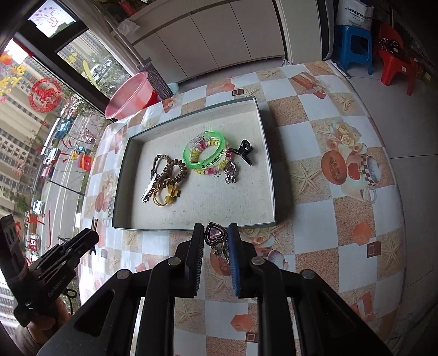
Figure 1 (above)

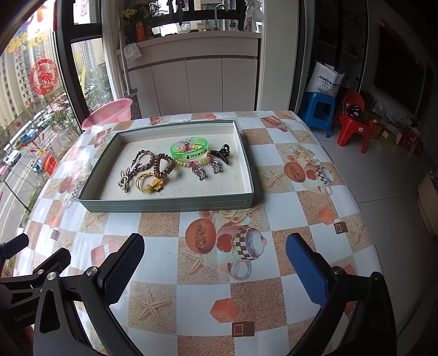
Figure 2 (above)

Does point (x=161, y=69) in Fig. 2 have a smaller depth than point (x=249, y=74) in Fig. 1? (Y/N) N
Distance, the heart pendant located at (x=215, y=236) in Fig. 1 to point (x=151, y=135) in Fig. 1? 30.1 centimeters
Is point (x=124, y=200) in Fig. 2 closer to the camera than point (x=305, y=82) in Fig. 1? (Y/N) Y
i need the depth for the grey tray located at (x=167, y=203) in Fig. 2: 22.6 centimeters
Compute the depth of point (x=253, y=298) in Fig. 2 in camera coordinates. 16.1 centimeters
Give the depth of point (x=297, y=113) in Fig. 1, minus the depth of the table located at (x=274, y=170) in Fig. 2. -5.1 centimeters
